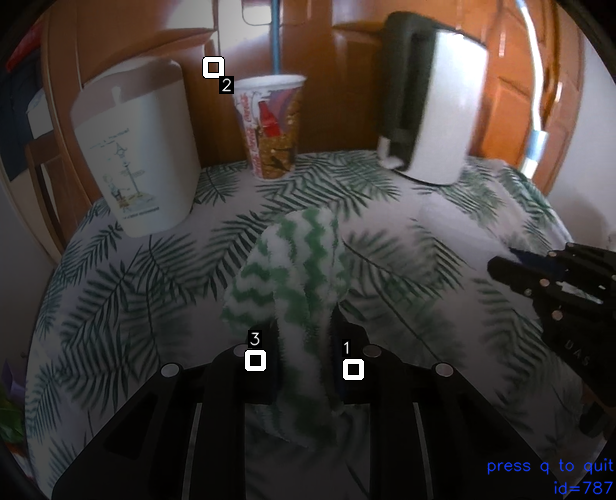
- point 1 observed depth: 7.4 centimetres
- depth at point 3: 7.5 centimetres
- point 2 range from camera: 23.1 centimetres
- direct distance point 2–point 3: 34.3 centimetres
